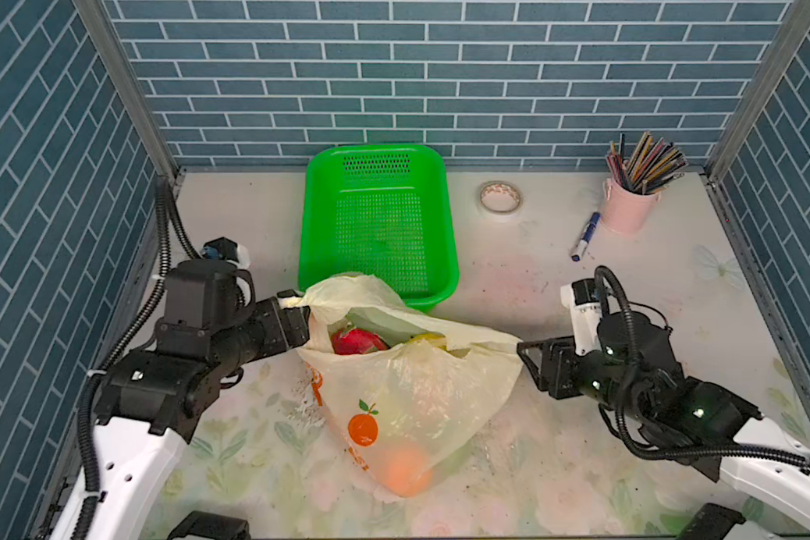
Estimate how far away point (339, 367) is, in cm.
76.6
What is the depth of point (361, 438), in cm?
75.6
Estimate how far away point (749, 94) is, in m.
1.110
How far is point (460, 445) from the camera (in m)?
0.755
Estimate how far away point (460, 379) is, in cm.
75.5
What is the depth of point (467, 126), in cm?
118.5
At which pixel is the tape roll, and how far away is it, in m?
(499, 198), 1.181 m
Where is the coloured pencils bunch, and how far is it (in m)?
(651, 163), 1.064 m
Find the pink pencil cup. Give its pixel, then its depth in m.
(623, 211), 1.099 m
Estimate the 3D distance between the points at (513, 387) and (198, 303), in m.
0.435
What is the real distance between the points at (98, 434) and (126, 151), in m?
0.781
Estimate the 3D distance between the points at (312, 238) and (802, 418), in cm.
84.3
